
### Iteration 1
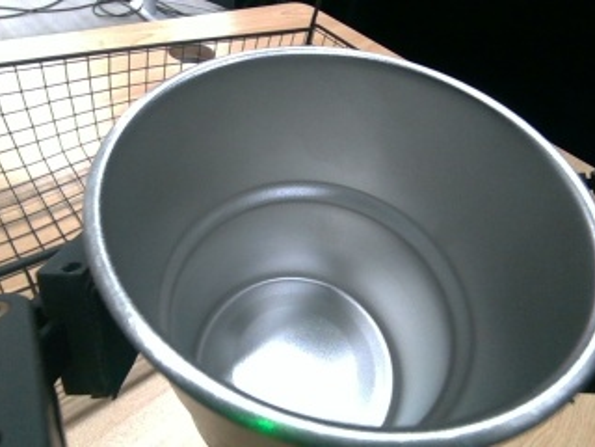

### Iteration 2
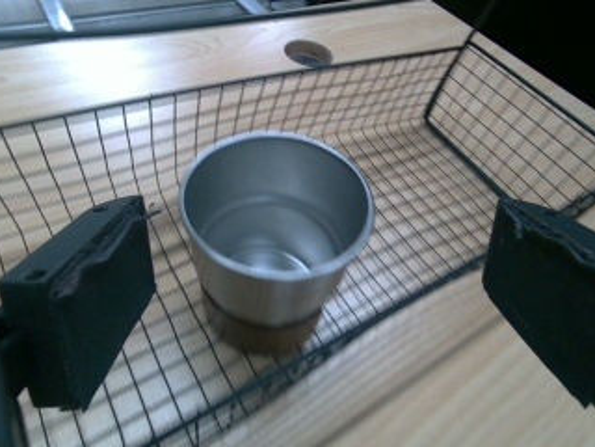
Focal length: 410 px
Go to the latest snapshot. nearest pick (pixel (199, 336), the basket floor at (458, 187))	pixel (199, 336)
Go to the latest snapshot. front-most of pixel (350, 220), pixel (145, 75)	pixel (350, 220)
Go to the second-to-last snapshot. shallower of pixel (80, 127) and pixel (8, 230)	pixel (8, 230)
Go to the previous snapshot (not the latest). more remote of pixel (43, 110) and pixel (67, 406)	pixel (43, 110)
